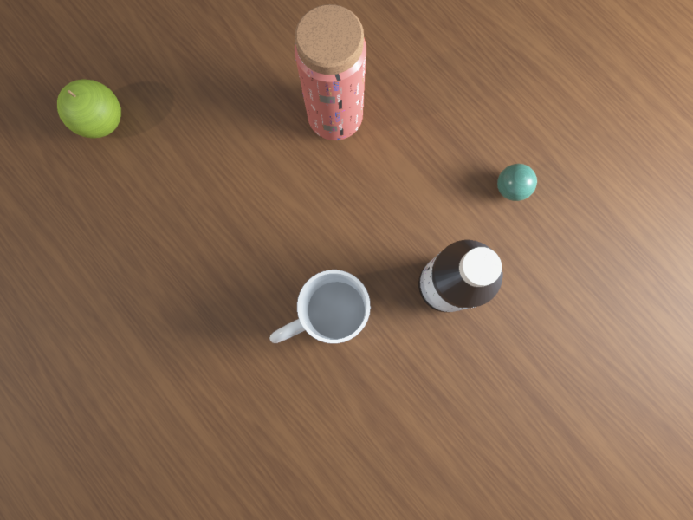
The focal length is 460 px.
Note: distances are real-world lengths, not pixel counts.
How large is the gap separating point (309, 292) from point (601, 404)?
1.061ft

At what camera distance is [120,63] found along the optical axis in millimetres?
542

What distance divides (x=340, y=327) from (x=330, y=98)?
0.753 feet

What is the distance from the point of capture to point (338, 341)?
415mm

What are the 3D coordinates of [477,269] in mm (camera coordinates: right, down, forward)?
(102, 7, 358)

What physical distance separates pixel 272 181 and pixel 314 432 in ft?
0.902

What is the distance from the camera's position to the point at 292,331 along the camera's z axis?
0.425 meters

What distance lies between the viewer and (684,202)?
509mm

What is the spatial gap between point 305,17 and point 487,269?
0.256 metres

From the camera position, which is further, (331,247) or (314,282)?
(331,247)

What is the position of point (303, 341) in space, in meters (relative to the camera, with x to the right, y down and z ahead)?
(-0.046, 0.086, 0.489)

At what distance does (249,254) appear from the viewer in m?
0.505

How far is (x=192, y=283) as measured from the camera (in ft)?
1.641

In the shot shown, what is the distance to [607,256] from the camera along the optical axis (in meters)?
0.500

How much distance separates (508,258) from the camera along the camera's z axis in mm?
501

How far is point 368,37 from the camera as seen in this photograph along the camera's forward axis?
0.544 m

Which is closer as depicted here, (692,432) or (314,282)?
(314,282)

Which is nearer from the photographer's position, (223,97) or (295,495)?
(295,495)

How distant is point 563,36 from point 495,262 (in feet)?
1.150

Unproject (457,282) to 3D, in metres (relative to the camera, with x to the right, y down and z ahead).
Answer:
(0.092, 0.019, 0.380)

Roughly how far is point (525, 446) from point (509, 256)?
7.75 inches
